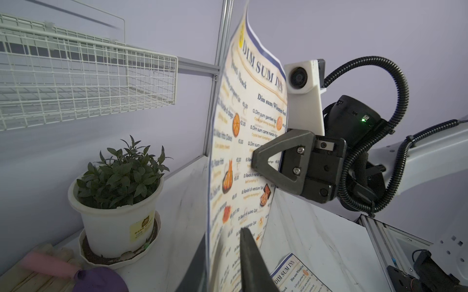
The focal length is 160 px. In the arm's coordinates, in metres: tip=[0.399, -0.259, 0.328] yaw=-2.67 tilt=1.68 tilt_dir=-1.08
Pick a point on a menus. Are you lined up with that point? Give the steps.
Menus: pixel (249, 116)
Where the gripper would land if lowered vertically: (225, 259)
Offset right in the image ≈ 0.004 m
Offset up in the image ≈ 0.055 m
Image right, in the arm's axes = (cos(yaw), sin(yaw)) = (cos(-2.67), sin(-2.67)) = (-0.891, -0.454)
Image up, in the arm's axes = (-sin(yaw), cos(yaw)) = (0.454, -0.891)
Move = offset right × image right + offset up × image up = 0.004 × (-0.891, -0.454) + 0.055 × (0.454, -0.891) = (0.021, -0.051) m
Goal = tip + move = (0.399, -0.259) + (0.021, -0.051) = (0.420, -0.310) m
Length of the move = √(0.021² + (-0.051)²) = 0.055 m
Lined up (within 0.02 m)? 0.055 ≥ 0.02, so no
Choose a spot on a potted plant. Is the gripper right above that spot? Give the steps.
Potted plant: pixel (114, 193)
Where the gripper would land if lowered vertically: (225, 259)
Offset right in the image ≈ -0.197 m
Offset up in the image ≈ 0.191 m
Image right, in the arm's axes = (cos(yaw), sin(yaw)) = (cos(-2.67), sin(-2.67)) = (-0.891, -0.454)
Image up, in the arm's axes = (-sin(yaw), cos(yaw)) = (0.454, -0.891)
Move = offset right × image right + offset up × image up = -0.197 × (-0.891, -0.454) + 0.191 × (0.454, -0.891) = (0.262, -0.081) m
Goal = tip + move = (0.399, -0.259) + (0.262, -0.081) = (0.661, -0.340) m
Length of the move = √(0.262² + (-0.081)²) = 0.274 m
Lined up (within 0.02 m)? 0.274 ≥ 0.02, so no
